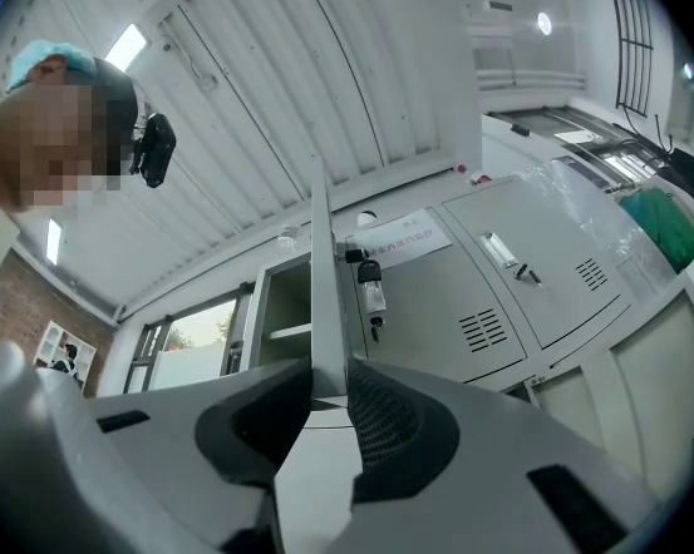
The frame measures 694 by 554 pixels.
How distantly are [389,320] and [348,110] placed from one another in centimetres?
138.6

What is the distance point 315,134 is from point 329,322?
1463 millimetres

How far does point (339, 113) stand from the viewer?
104.1cm

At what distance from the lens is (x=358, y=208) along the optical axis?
4.588ft

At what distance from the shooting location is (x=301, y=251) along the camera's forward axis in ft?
1.917

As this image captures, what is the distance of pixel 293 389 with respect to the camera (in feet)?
0.295

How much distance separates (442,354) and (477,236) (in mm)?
277

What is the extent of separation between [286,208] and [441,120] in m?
1.411

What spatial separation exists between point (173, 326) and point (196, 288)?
0.906 meters

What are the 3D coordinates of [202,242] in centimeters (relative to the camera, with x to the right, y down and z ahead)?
(-151.7, -36.0, 165.9)

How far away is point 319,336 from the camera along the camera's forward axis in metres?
0.125

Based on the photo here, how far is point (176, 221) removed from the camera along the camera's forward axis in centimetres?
139.8

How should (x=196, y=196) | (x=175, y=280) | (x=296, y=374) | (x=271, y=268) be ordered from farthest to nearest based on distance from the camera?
(x=175, y=280)
(x=196, y=196)
(x=271, y=268)
(x=296, y=374)

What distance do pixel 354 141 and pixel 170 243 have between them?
2.138 m

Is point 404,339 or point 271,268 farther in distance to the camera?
point 271,268

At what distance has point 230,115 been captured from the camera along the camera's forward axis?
0.900m

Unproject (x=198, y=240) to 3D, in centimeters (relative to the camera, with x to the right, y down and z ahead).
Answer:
(-154.2, -38.3, 162.5)

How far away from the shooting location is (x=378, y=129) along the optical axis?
1152 mm

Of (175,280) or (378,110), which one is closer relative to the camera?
(378,110)

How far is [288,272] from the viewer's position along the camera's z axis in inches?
24.09

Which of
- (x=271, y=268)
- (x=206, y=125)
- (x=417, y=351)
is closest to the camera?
(x=417, y=351)

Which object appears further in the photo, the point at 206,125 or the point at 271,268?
the point at 206,125

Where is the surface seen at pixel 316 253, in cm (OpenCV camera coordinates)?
(-2.5, -1.9, 15.6)
